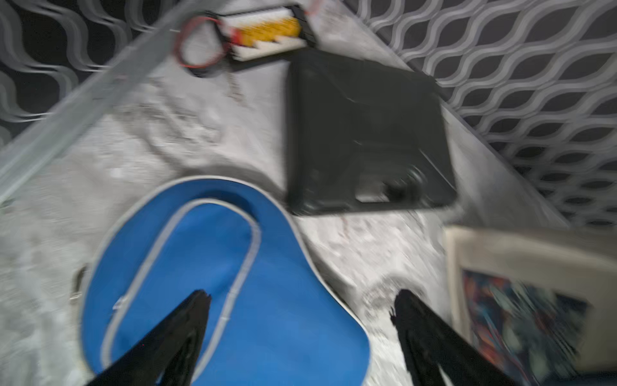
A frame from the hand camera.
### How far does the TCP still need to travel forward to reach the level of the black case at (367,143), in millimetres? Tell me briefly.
Approx. 188 mm.

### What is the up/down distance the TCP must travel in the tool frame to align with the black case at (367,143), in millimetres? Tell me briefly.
Go 13 mm up.

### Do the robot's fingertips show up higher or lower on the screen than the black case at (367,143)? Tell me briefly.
The robot's fingertips are lower in the picture.

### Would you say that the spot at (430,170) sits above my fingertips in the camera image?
Yes.

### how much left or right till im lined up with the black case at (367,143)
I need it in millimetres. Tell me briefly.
That's 75 mm right.

